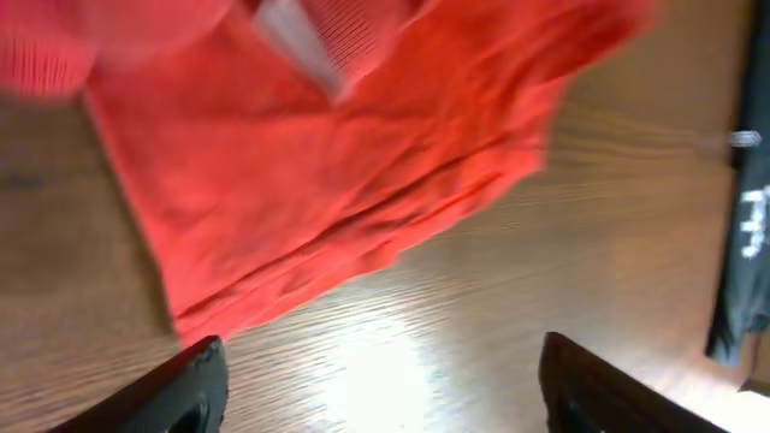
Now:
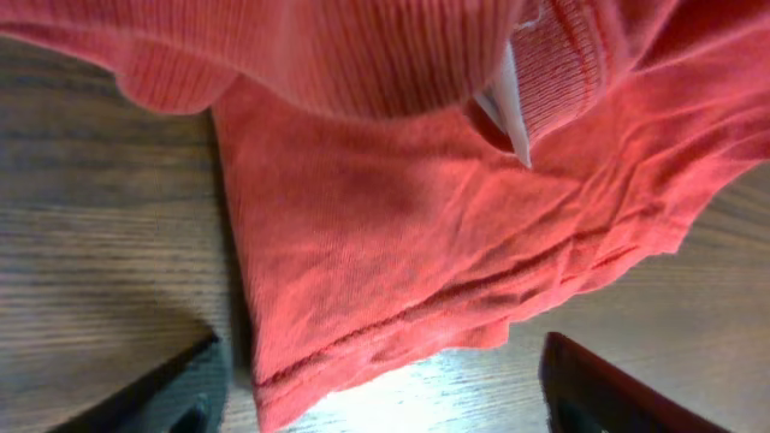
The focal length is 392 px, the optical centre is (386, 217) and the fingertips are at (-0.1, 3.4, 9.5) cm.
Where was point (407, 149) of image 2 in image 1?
[261, 112]
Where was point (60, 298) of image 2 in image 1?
out of view
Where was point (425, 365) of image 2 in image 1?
[336, 296]
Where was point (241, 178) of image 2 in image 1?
[121, 148]
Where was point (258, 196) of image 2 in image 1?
[140, 162]
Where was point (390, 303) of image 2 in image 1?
[284, 243]
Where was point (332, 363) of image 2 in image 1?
[242, 296]
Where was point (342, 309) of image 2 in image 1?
[239, 251]
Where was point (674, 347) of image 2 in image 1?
[574, 258]
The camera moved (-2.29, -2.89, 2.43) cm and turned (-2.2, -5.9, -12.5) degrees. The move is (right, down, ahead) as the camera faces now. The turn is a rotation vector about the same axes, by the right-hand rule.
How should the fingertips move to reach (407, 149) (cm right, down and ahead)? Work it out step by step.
Match in image 1: (261, 112)
Lens distortion: small
With the camera's turn undone = (261, 112) rotated by (2.2, 5.9, 12.5) degrees = (329, 78)
Parallax in x = 329 − 407 = -78 px
Pixels from centre = 329 − 386 = -57 px
Depth = (focal length × move right − pixels from centre × move ahead) / parallax = (392 × (-2.29) − (-57) × 2.43) / (-78) = (-897.68 − (-138.51)) / (-78) = -759.17 / (-78) = 9.7 cm
Right of the camera = (x − centre x) × depth / focal length = (407 − 386) × 9.7 / 392 = 0.5 cm
Down from the camera = (y − centre y) × depth / focal length = (149 − 217) × 9.7 / 392 = -1.7 cm
Offset = (right, down, depth) − fingertips = (0.5, -1.7, 9.7) − (-0.1, 3.4, 9.5) = (0.6, -5.1, 0.2) cm
Between the fingers? no
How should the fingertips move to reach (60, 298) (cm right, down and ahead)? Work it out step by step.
Match in image 1: out of view, so can't triangulate
Estimated depth ≈ 8.0 cm
Right of the camera = (x − centre x) × depth / focal length = (60 − 386) × 8.0 / 392 = -6.7 cm
Down from the camera = (y − centre y) × depth / focal length = (298 − 217) × 8.0 / 392 = 1.7 cm
Offset = (right, down, depth) − fingertips = (-6.7, 1.7, 8.0) − (-0.1, 3.4, 9.5) = (-6.6, -1.7, -1.5) cm
Between the fingers? no
